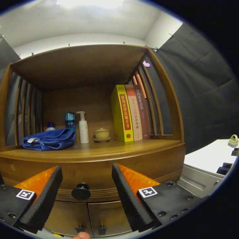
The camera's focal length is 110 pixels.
Query: how far is the surface at (128,137) from the small lidded pot located at (102,133) in real life
Reply in plain English.
Result: They're about 13.9 cm apart.
Query: Check whether the distance from the camera to the small lidded pot located at (102,133) is below 110 cm. Reply YES or NO.
Result: YES
Query: Could you estimate how far the white pump bottle located at (83,128) is from the camera? Reply in plain English.
Result: Roughly 53.7 cm.
